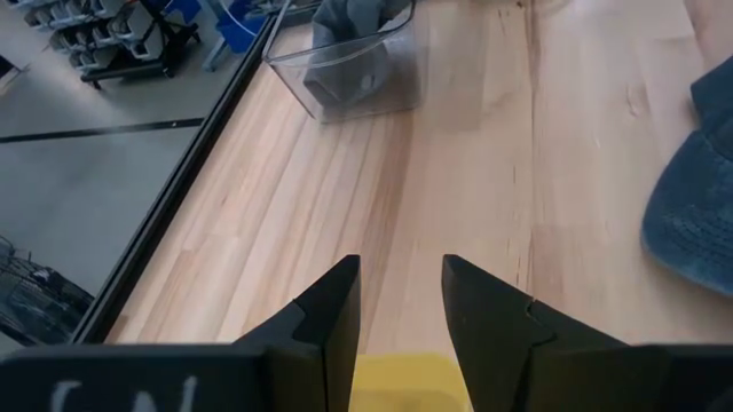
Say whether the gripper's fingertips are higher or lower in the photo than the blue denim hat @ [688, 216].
lower
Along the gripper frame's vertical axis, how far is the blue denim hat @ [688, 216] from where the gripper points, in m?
down by 0.029 meters
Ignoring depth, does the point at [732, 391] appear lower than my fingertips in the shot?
yes
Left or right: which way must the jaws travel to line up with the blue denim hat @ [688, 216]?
right
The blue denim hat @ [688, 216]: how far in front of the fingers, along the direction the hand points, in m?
approx. 0.124 meters
